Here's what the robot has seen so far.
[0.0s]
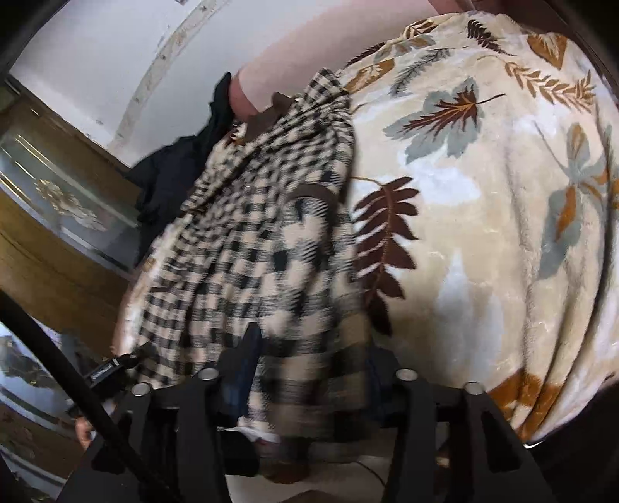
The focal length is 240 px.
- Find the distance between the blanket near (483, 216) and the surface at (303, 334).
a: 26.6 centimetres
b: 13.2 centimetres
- b
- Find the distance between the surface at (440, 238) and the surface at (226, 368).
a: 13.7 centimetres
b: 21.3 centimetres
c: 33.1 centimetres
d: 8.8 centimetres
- a
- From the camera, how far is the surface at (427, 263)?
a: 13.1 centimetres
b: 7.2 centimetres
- a
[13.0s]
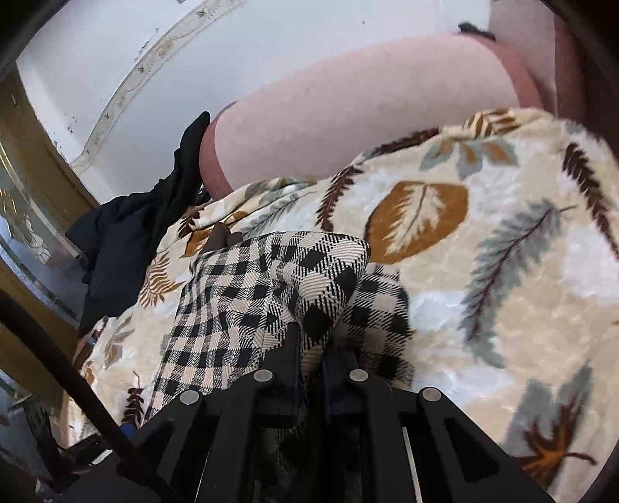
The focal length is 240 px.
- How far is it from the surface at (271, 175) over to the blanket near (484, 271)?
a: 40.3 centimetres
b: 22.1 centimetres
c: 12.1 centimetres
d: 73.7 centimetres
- a
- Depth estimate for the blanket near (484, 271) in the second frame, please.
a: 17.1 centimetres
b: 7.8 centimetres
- a
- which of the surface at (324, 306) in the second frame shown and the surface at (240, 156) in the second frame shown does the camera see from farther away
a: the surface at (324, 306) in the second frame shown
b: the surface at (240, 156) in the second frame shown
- b
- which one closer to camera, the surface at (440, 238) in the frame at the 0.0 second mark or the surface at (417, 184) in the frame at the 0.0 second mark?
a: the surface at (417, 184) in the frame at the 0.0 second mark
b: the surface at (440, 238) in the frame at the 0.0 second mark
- b
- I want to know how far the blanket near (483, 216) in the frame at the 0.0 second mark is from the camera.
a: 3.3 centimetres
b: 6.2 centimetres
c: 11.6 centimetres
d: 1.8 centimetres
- c
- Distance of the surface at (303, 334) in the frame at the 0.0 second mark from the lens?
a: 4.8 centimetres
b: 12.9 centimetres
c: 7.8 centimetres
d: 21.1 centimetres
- b
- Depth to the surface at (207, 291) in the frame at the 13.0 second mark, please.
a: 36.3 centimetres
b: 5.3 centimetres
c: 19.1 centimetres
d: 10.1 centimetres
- c
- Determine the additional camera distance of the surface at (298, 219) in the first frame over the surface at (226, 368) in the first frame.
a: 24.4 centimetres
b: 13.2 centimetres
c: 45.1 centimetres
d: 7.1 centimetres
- d
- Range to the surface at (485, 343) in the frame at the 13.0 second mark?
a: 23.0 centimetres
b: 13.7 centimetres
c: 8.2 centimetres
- b
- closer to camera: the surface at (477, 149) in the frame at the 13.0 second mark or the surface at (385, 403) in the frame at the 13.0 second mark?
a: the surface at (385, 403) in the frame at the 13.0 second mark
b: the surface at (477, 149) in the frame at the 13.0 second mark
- a
